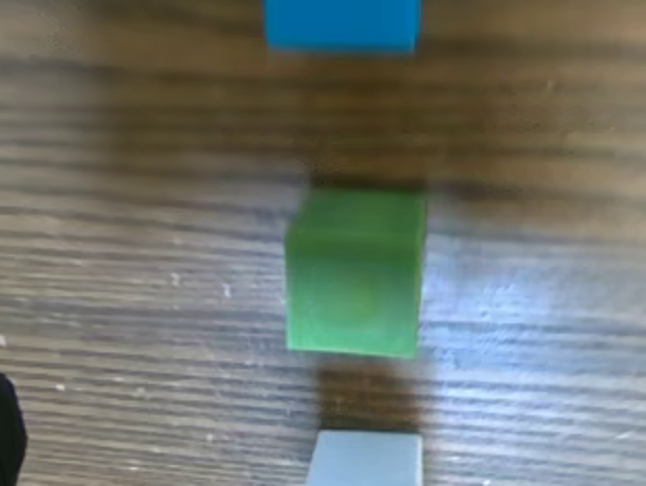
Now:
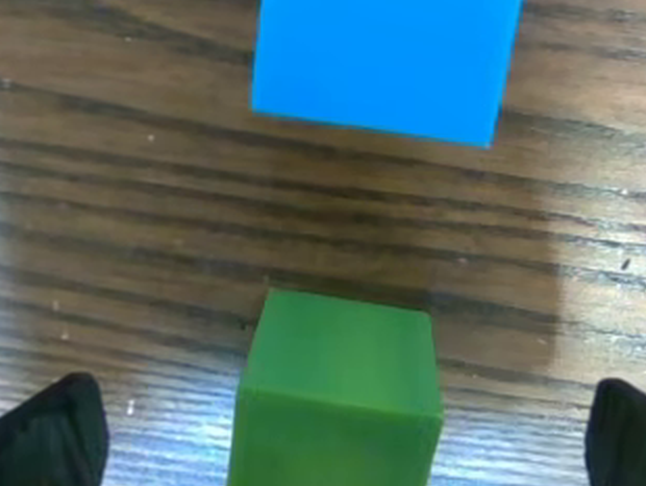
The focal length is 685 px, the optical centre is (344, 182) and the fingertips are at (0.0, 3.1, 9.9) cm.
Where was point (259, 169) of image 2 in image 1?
[294, 105]
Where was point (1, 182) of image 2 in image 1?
[129, 136]
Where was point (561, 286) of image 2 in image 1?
[518, 165]
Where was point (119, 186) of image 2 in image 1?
[204, 128]
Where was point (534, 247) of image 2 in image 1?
[492, 138]
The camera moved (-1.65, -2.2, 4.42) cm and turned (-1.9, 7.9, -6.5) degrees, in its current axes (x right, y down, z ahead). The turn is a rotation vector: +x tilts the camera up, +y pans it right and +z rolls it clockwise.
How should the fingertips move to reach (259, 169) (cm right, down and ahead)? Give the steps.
Same point in image 1: (294, 105)
Lens distortion: small
With the camera's turn undone = (294, 105) rotated by (1.9, -7.9, 6.5) degrees = (208, 69)
Disparity in y = 69 − 169 = -100 px
Pixels from centre = 69 − 182 = -113 px
Depth = (focal length × move down − pixels from centre × move ahead) ÷ disparity = (685 × (-2.2) − (-113) × 4.42) ÷ (-100) = (-1507 − (-499.46)) ÷ (-100) = -1007.54 ÷ (-100) = 10.1 cm
Right of the camera = (x − centre x) × depth ÷ focal length = (259 − 344) × 10.1 ÷ 685 = -1.3 cm
Down from the camera = (y − centre y) × depth ÷ focal length = (169 − 182) × 10.1 ÷ 685 = -0.2 cm
From the fingertips = (right, down, depth) − fingertips = (-1.3, -0.2, 10.1) − (0.0, 3.1, 9.9) = (-1.3, -3.3, 0.2) cm
Would the fingertips close on that exact spot? no
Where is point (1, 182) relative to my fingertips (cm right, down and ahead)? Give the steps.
Same point in image 1: (129, 136)
Lens distortion: small
With the camera's turn undone = (129, 136) rotated by (1.9, -7.9, 6.5) degrees = (28, 79)
Disparity in y = 79 − 182 = -103 px
Pixels from centre = 79 − 182 = -103 px
Depth = (focal length × move down − pixels from centre × move ahead) ÷ disparity = (685 × (-2.2) − (-103) × 4.42) ÷ (-103) = (-1507 − (-455.26)) ÷ (-103) = -1051.74 ÷ (-103) = 10.2 cm
Right of the camera = (x − centre x) × depth ÷ focal length = (1 − 344) × 10.2 ÷ 685 = -5.1 cm
Down from the camera = (y − centre y) × depth ÷ focal length = (182 − 182) × 10.2 ÷ 685 = 0.0 cm
From the fingertips = (right, down, depth) − fingertips = (-5.1, 0.0, 10.2) − (0.0, 3.1, 9.9) = (-5.1, -3.1, 0.3) cm
Would the fingertips close on that exact spot? no
